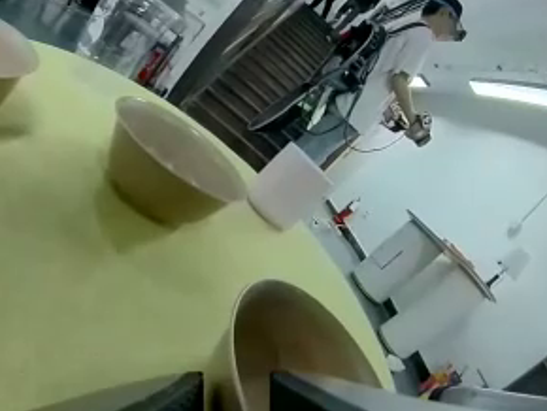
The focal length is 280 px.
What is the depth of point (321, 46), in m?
4.29
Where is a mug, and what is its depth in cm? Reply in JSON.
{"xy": [285, 187], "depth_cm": 34.5}
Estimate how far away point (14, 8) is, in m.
1.55
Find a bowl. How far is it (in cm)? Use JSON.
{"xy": [295, 328], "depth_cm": 14.3}
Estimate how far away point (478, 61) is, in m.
2.17
